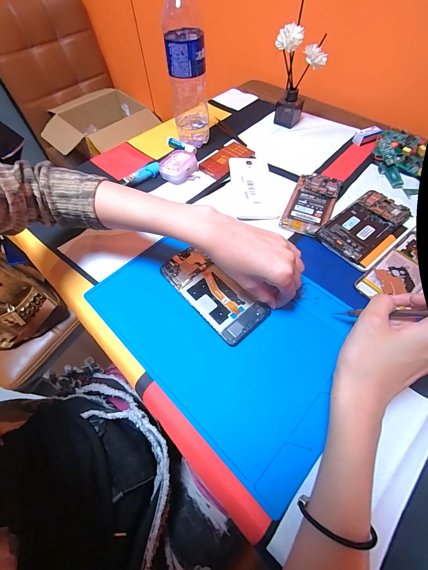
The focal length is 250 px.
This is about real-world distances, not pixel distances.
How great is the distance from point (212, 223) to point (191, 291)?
4.40 inches

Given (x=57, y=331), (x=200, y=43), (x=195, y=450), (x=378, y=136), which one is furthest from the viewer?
(x=57, y=331)

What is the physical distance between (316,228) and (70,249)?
0.375 m

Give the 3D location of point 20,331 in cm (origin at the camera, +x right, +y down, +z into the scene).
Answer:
(-45.6, 10.9, 59.2)

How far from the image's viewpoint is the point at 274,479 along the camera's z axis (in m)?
0.231

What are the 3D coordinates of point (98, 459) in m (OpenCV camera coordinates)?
(-0.140, 0.212, 0.306)

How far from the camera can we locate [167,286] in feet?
1.122

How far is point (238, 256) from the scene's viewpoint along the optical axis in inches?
9.94

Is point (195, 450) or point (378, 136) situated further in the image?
point (378, 136)

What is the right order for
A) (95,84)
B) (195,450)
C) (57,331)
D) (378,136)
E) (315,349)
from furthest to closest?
(95,84), (57,331), (378,136), (315,349), (195,450)

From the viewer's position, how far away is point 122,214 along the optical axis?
272mm

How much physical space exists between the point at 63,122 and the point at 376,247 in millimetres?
1176

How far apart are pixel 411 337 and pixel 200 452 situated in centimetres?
21.6

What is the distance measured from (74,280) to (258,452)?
0.310 metres

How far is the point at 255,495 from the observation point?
8.85 inches

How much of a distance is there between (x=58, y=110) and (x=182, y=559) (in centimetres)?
139.8

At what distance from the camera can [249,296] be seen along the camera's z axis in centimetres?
32.5

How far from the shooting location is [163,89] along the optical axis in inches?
63.92

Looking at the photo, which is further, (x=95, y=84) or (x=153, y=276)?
(x=95, y=84)

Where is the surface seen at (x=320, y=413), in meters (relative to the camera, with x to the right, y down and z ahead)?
(0.108, 0.131, 0.256)

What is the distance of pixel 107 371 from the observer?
445 millimetres

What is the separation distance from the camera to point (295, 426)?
25.1cm

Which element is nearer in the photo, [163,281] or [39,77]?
[163,281]
